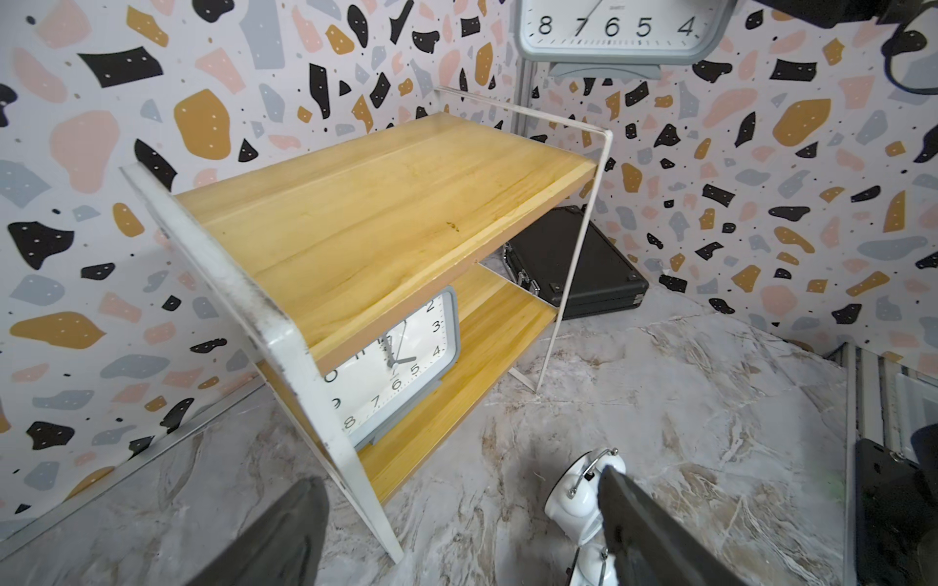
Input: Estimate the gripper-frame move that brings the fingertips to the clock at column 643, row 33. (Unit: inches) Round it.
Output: right 5, up 6, forward 9
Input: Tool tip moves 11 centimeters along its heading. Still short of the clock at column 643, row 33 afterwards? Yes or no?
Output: Yes.
